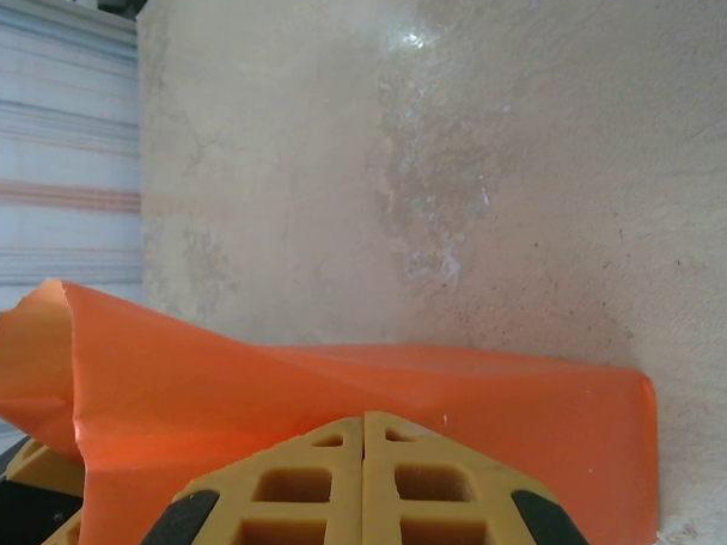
pixel column 112, row 397 distance to camera (m): 0.097
depth order pixel column 573, row 430 vs pixel column 347, row 246 - farther: pixel column 347, row 246
3D dist pixel column 347, row 246 to pixel column 683, row 472 (m): 0.227
pixel column 683, row 472 distance from viewpoint (m): 0.186
estimated depth of pixel column 584, row 242 (m): 0.214
pixel column 250, row 108 vs pixel column 300, row 301 nearer camera: pixel column 300, row 301
